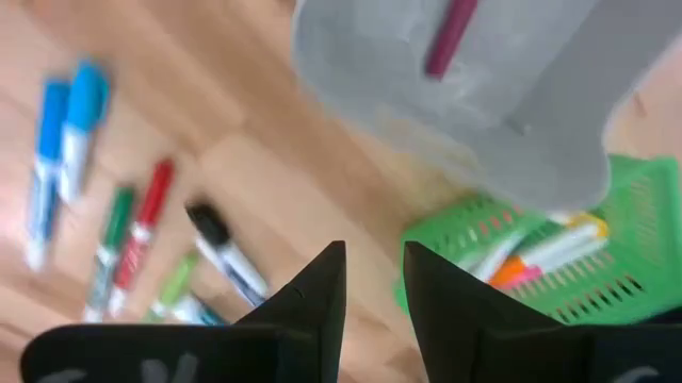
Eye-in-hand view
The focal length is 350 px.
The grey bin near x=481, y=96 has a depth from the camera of 195 millimetres.
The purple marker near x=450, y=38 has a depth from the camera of 179 millimetres.
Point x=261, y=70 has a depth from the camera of 184 millimetres.
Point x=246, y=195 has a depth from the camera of 220 millimetres.
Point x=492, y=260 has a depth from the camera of 236 millimetres.
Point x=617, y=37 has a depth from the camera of 155 millimetres.
